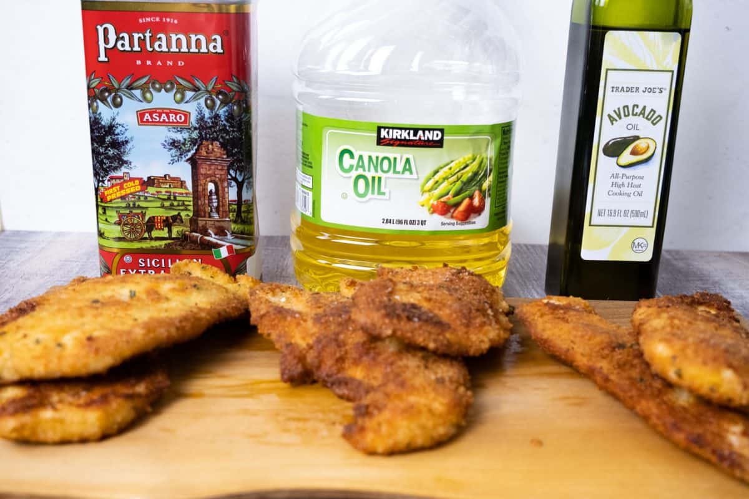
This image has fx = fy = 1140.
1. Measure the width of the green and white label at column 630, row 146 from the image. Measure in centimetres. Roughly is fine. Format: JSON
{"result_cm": 4}
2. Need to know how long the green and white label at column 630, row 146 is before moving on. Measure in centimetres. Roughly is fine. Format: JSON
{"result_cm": 13}
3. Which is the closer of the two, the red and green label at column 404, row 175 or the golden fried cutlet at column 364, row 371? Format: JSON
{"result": "golden fried cutlet"}
